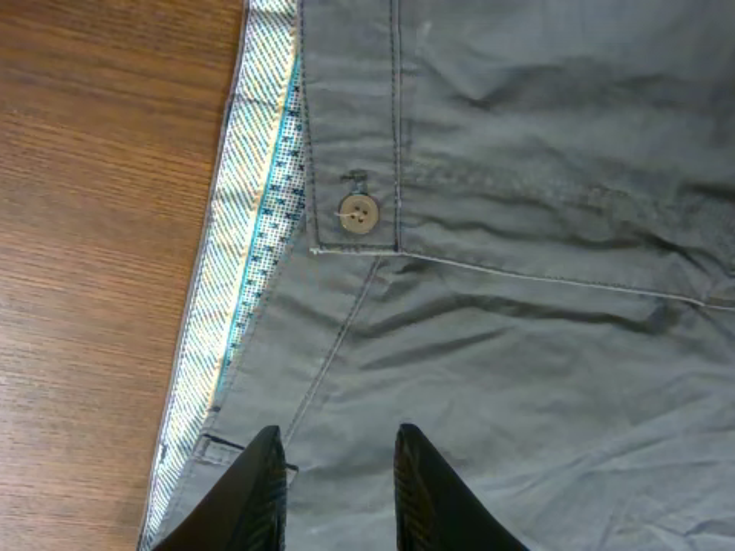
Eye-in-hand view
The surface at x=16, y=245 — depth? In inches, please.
The camera is 7.7 inches from the surface at x=16, y=245.
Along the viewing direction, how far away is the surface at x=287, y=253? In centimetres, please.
It's about 21.3 centimetres away.
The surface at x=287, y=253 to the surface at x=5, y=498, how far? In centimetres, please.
17.8 centimetres
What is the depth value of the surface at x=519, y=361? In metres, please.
Close to 0.245 metres.
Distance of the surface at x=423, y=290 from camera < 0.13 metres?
Nope
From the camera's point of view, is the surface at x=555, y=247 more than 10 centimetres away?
Yep
